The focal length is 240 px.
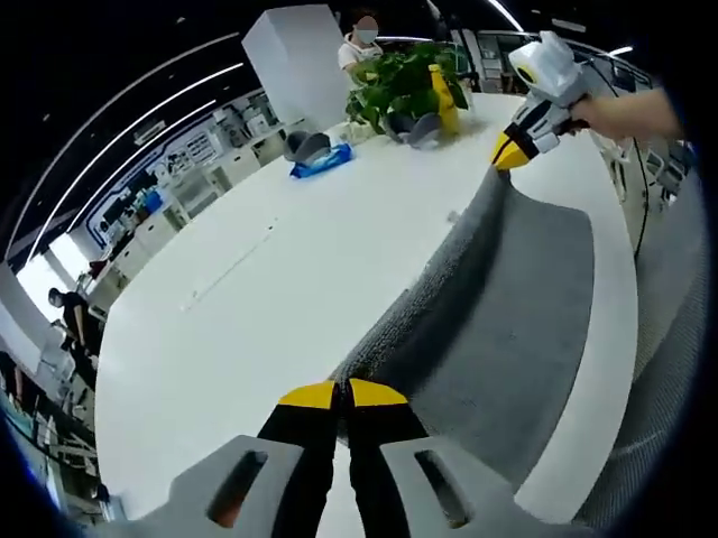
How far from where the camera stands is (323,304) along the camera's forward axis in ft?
0.864

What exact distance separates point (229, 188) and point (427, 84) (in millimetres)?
2408

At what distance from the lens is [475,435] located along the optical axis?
0.120 m

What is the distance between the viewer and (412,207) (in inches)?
13.29

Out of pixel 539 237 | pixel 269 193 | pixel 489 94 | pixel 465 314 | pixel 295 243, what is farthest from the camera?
pixel 489 94

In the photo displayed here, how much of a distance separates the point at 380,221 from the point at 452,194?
0.125 meters

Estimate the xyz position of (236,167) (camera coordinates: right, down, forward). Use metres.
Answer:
(-1.240, -1.151, 2.202)

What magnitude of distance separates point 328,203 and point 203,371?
353 mm

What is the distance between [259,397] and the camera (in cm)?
20.3

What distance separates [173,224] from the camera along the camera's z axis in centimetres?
193.7

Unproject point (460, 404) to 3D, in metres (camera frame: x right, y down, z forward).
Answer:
(0.081, 0.095, 0.140)

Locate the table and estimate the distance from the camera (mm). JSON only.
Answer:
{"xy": [258, 291], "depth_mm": 319}

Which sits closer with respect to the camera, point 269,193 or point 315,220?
point 315,220

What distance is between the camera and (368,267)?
0.281 metres

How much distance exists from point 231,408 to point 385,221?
0.312 meters

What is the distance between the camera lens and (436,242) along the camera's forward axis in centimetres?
27.2

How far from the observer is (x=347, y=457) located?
5.60 inches

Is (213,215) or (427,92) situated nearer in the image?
(427,92)
